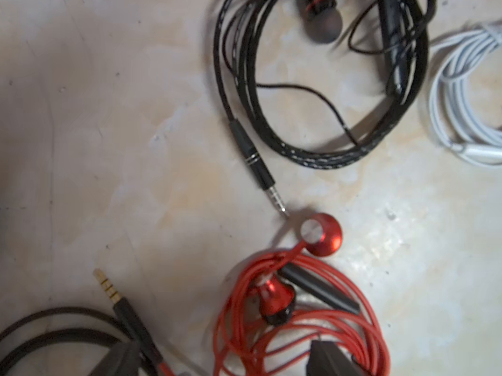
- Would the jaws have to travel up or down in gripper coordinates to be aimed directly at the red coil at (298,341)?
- down
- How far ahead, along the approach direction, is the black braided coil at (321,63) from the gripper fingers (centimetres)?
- 7.2 cm
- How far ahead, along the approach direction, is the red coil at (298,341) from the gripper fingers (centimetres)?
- 2.2 cm
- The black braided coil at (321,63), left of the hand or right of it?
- right
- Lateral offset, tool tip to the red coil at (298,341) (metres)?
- right by 0.030 m
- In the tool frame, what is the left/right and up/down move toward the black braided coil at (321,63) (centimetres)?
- right by 4.0 cm / up by 7.0 cm
